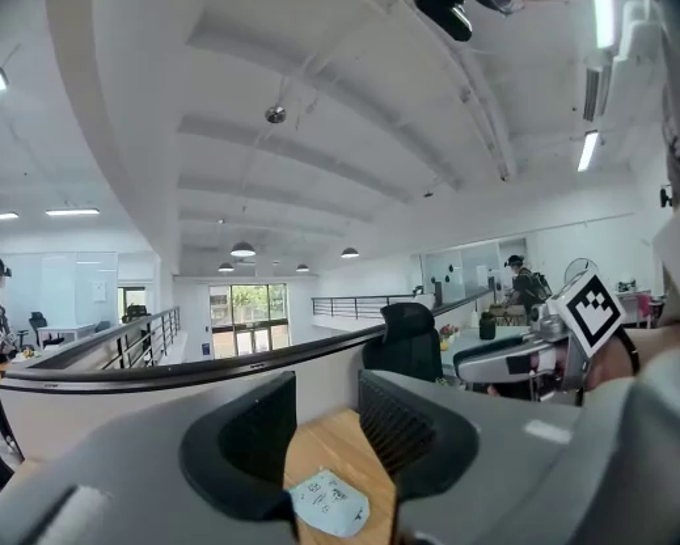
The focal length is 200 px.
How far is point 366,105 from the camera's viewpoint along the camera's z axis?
222.3 cm

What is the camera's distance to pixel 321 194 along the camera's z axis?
16.082ft

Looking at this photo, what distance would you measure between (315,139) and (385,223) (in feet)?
12.315

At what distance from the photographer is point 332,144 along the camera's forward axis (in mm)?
3140

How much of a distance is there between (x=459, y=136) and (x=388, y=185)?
7.026 ft

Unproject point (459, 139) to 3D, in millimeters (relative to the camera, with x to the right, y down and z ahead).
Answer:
(2125, -2364, 2844)

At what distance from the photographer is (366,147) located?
3.257m

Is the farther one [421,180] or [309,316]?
[309,316]

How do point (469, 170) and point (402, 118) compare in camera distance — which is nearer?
point (402, 118)

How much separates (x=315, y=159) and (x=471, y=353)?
3.967 metres

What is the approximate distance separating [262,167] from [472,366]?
167.20 inches

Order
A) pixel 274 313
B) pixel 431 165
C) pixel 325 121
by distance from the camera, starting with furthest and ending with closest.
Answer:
pixel 274 313, pixel 431 165, pixel 325 121

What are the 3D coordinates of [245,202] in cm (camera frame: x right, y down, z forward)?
(-233.0, -176.1, 447.4)

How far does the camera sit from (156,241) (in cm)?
255.8

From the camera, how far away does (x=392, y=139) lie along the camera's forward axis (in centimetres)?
283.7

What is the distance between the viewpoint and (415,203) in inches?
214.24

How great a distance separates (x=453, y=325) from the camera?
1594 mm
